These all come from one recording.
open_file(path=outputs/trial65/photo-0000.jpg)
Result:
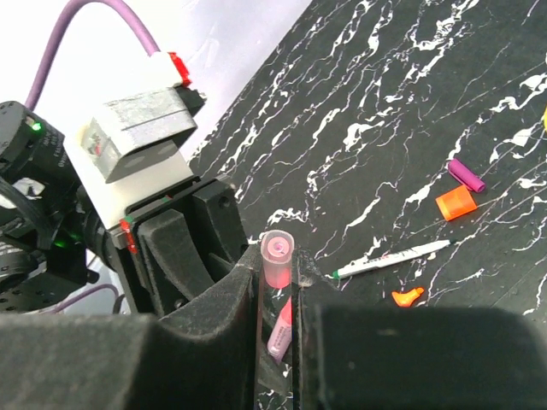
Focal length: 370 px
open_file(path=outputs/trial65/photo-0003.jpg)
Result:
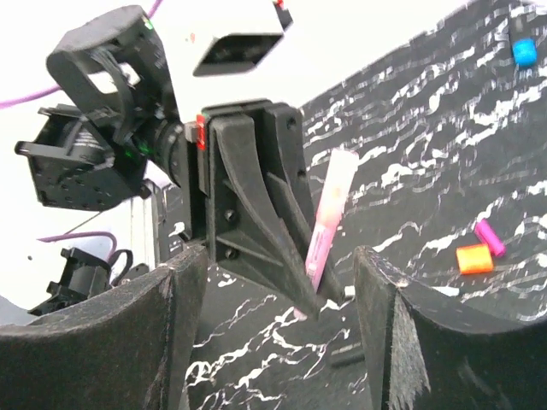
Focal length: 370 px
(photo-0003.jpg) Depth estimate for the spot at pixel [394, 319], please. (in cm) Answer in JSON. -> {"estimate_cm": 8.8}
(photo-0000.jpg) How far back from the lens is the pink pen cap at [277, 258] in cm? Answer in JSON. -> {"estimate_cm": 13.4}
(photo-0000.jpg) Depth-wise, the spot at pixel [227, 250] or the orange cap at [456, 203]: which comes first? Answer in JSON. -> {"estimate": "spot at pixel [227, 250]"}
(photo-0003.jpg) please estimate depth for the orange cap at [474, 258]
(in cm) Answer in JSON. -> {"estimate_cm": 36.2}
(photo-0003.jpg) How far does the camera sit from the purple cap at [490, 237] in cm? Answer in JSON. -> {"estimate_cm": 37.0}
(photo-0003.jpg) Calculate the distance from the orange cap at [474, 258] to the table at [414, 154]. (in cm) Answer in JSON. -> {"estimate_cm": 18.3}
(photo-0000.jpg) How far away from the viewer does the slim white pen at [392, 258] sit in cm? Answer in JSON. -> {"estimate_cm": 37.5}
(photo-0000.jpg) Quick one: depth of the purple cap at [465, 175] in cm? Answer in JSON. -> {"estimate_cm": 35.3}
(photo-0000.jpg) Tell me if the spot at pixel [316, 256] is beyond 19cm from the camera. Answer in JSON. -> {"estimate": true}
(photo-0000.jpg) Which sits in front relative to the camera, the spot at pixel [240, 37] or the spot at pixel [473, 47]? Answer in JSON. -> {"estimate": "spot at pixel [473, 47]"}
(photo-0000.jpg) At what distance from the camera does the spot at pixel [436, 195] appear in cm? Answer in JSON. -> {"estimate_cm": 37.6}
